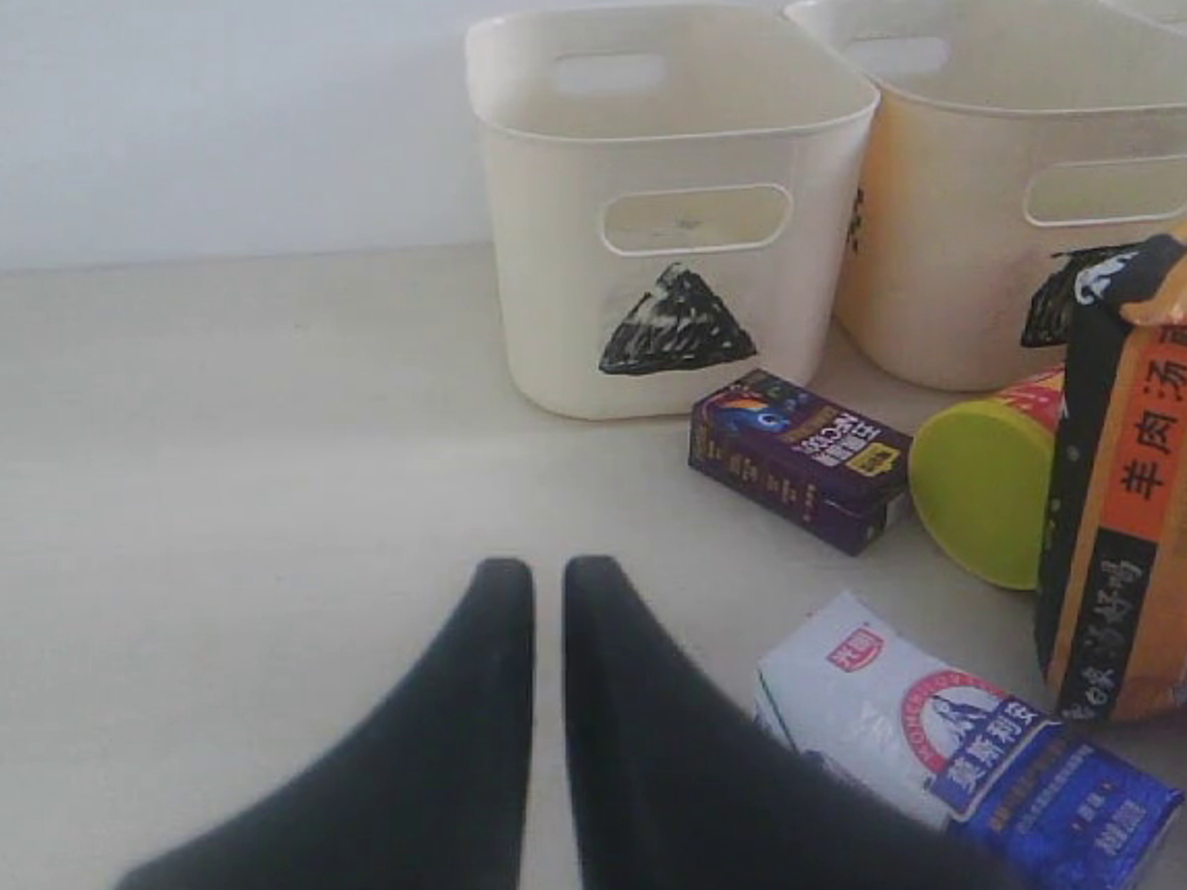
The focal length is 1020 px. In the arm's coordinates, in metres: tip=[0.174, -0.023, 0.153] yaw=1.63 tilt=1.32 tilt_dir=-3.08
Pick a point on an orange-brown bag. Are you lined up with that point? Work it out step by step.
Orange-brown bag: at (1136, 503)
Going straight down, the gripper lands: below the image
Offset right in the image ~ 0.151 m
Offset up in the image ~ 0.124 m
Image right, in the arm's axes = (cos(yaw), sin(yaw)) = (cos(1.63), sin(1.63)) = (-0.059, 0.998)
Image up, in the arm's axes = (-sin(yaw), cos(yaw)) = (-0.998, -0.059)
Move = offset right * image right + offset up * image up = 0.151 * (-0.059, 0.998) + 0.124 * (-0.998, -0.059) = (-0.133, 0.143) m
New position = tip + move = (0.174, -0.023) + (-0.133, 0.143) = (0.041, 0.120) m
Length of the move = sqrt((-0.133)**2 + 0.143**2) = 0.195 m
Lined up (within 0.02 m)? 0.195 >= 0.02, so no
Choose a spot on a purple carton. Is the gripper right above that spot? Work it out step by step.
Purple carton: at (798, 454)
Going straight down, the gripper lands: below the image
Offset right in the image ~ 0.096 m
Offset up in the image ~ 0.237 m
Image right, in the arm's axes = (cos(yaw), sin(yaw)) = (cos(1.63), sin(1.63)) = (-0.059, 0.998)
Image up, in the arm's axes = (-sin(yaw), cos(yaw)) = (-0.998, -0.059)
Move = offset right * image right + offset up * image up = 0.096 * (-0.059, 0.998) + 0.237 * (-0.998, -0.059) = (-0.242, 0.082) m
New position = tip + move = (0.174, -0.023) + (-0.242, 0.082) = (-0.068, 0.059) m
Length of the move = sqrt((-0.242)**2 + 0.082**2) = 0.256 m
Lined up (within 0.02 m)? 0.256 >= 0.02, so no
